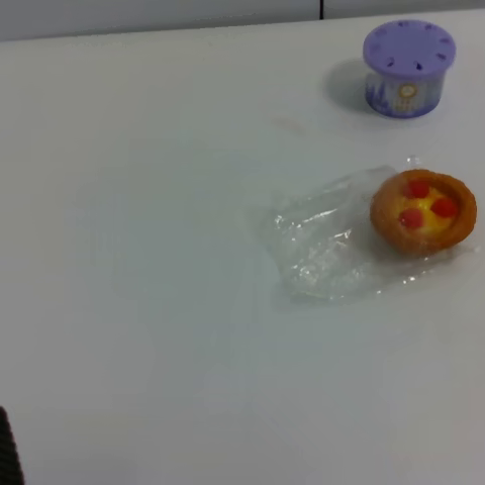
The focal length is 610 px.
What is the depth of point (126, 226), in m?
0.484
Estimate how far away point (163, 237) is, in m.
0.474
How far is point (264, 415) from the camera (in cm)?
37.7
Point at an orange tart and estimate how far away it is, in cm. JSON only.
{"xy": [422, 209], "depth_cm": 44.4}
